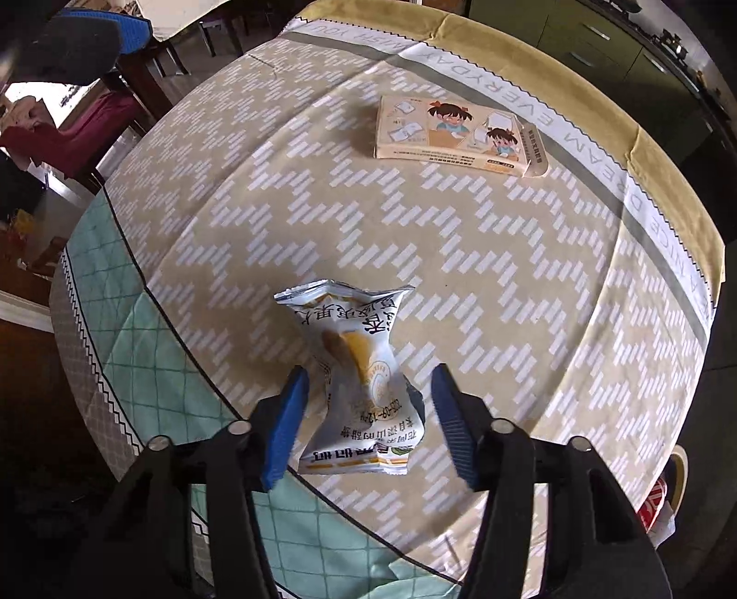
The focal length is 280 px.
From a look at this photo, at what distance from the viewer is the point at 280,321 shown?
0.471 feet

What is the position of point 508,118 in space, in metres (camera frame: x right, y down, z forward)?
(0.101, -0.131, 0.150)

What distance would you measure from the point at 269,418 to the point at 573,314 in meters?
0.164

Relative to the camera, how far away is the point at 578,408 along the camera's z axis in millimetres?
122

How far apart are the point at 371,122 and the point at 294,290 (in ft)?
0.454

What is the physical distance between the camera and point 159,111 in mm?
834

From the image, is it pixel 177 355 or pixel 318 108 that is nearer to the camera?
pixel 177 355

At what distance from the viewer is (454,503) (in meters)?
0.116

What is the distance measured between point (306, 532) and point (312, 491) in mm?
30

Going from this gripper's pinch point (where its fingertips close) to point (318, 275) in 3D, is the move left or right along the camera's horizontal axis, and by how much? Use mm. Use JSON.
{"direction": "left", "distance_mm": 26}

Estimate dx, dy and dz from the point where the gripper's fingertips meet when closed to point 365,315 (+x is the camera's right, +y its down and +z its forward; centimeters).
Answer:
(-0.1, -3.2, -2.2)

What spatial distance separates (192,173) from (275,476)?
21.2 centimetres

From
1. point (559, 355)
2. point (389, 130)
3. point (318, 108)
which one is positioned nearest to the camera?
point (559, 355)

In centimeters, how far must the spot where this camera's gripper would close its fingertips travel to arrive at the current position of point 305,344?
3.7

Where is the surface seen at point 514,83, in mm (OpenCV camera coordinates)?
(141, -210, 180)

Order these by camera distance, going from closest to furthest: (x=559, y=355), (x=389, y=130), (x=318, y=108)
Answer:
1. (x=559, y=355)
2. (x=389, y=130)
3. (x=318, y=108)

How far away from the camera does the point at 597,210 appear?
0.485 ft

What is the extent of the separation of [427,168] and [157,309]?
196 mm

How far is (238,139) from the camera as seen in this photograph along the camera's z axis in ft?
0.578

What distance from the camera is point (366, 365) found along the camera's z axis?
0.323ft

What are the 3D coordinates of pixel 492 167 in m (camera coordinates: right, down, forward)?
(0.080, -0.086, 0.151)

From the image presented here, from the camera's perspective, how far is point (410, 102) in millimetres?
156

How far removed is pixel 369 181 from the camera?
159mm

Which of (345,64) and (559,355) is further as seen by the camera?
(345,64)

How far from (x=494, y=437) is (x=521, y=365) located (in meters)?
0.077

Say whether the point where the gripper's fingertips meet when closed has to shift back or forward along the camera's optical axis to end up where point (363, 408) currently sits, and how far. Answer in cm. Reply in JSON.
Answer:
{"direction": "back", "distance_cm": 3.2}
